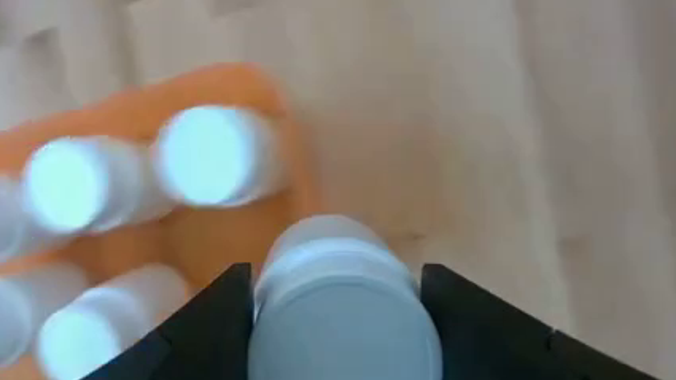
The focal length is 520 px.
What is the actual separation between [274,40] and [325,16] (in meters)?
0.03

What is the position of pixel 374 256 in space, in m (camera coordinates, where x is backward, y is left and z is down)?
(-0.111, -0.007, 0.014)

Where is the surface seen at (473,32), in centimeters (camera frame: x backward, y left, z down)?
(-25.2, -6.3, -7.5)

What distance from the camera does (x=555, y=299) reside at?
259 millimetres

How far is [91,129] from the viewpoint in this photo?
27.2 centimetres

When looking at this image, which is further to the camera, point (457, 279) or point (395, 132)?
point (395, 132)

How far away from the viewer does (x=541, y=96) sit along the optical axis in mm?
254

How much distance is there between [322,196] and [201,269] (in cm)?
7.5

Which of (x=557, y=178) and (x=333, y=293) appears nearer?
(x=333, y=293)

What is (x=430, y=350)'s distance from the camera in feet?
0.33

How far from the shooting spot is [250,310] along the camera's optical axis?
9.2cm

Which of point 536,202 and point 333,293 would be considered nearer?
point 333,293

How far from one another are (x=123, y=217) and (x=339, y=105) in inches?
4.54

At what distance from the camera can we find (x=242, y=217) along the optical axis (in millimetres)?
263

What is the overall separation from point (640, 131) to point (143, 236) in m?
0.25

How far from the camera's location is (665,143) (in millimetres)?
250

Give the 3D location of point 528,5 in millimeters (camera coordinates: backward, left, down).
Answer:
(-249, -88, -86)

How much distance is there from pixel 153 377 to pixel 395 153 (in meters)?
0.21

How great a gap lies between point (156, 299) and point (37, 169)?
0.08 meters

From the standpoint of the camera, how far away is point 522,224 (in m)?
0.26

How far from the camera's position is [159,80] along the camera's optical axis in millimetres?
263
